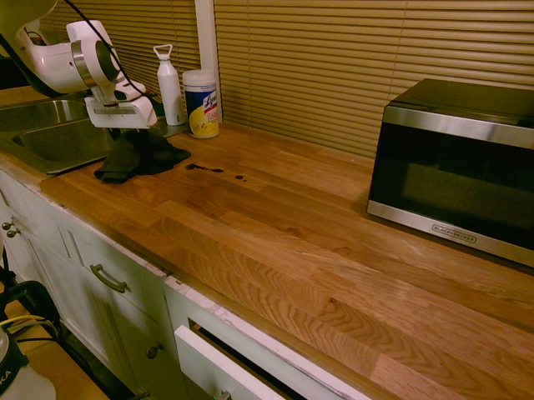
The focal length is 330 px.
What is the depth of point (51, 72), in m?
0.66
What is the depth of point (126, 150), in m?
0.94
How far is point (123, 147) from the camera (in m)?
0.93
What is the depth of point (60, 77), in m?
0.67
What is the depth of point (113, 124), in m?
0.87
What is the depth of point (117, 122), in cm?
86.2
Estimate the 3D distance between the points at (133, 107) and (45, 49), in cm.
20.2
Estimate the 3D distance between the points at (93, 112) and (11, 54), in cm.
28.1
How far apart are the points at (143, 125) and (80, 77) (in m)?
0.18
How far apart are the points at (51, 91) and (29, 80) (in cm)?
4.1
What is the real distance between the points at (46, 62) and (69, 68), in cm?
4.2
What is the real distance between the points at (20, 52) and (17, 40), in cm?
3.0
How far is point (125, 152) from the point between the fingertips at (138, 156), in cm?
3.9
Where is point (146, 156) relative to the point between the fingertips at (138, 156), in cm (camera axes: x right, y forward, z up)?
3.5, -3.0, -0.4
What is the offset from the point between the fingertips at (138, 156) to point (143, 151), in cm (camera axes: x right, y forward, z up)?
3.1, -3.8, 0.9
